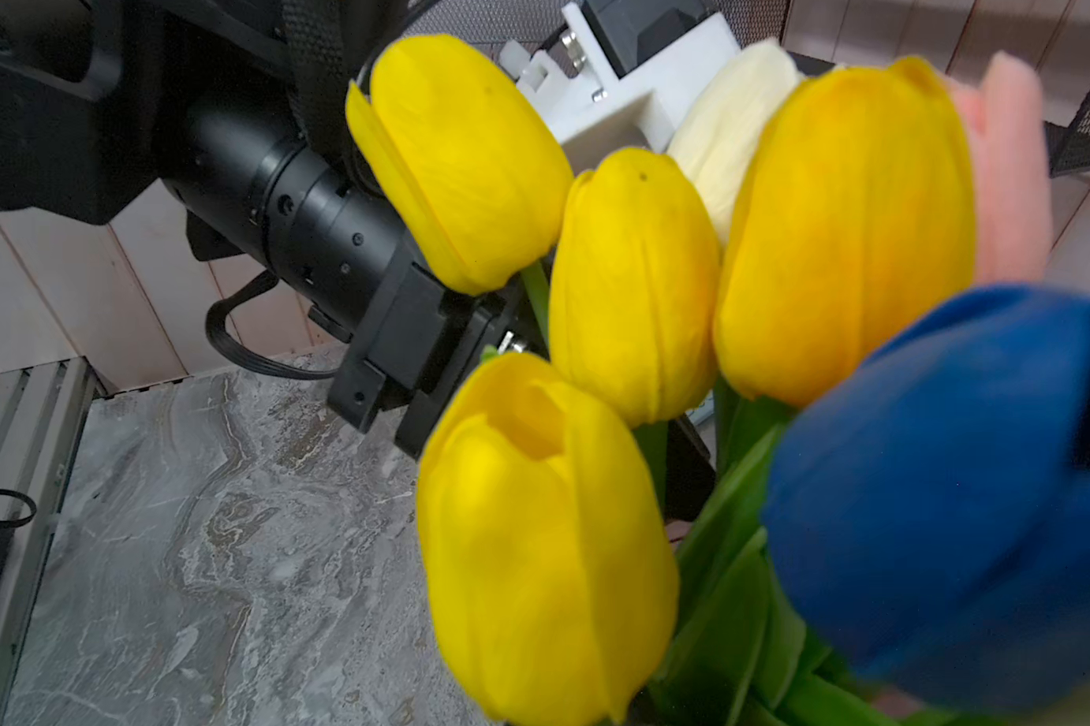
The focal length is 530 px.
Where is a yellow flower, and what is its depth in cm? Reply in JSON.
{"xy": [461, 150], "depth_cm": 9.4}
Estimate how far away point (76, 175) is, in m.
0.15
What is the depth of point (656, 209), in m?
0.08
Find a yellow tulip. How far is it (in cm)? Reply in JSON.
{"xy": [850, 245], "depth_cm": 6.9}
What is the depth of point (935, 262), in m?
0.07
